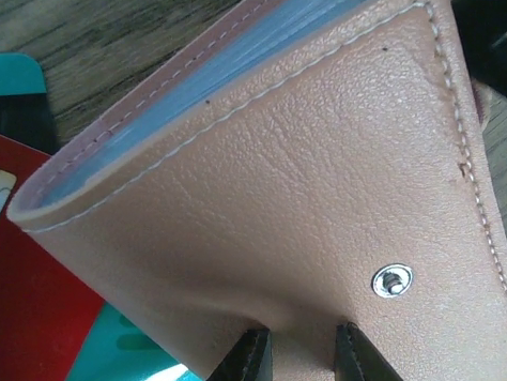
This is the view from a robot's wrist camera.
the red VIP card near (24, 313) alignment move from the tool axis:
Left by 5 cm and up by 2 cm
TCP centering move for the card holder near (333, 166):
Right by 0 cm and up by 5 cm
